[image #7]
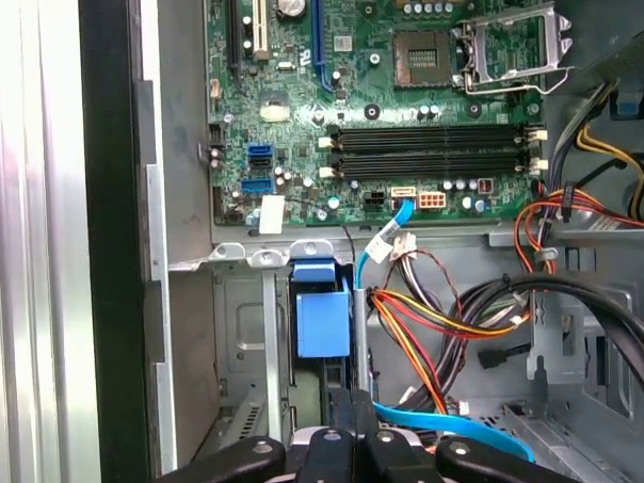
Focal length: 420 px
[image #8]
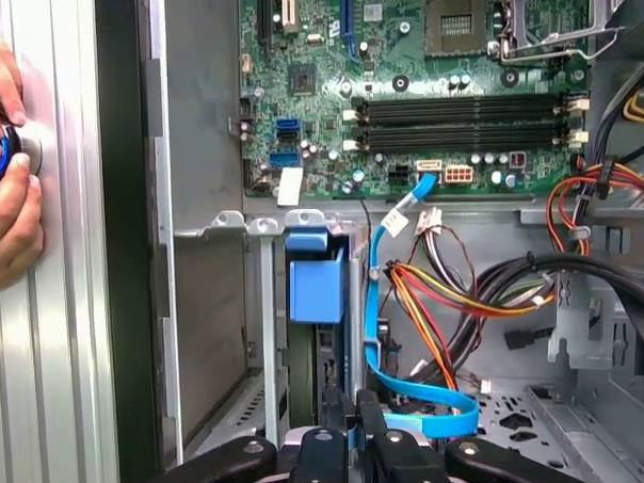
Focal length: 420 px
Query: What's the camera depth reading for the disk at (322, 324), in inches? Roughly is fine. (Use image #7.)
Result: The camera is 7 in from the disk at (322, 324).
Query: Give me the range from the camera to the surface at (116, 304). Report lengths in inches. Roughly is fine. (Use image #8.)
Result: 7 in or so.
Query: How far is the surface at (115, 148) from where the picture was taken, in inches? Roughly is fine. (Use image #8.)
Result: The depth is 7 in.
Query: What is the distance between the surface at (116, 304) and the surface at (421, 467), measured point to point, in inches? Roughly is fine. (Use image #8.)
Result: Straight line: 6 in.
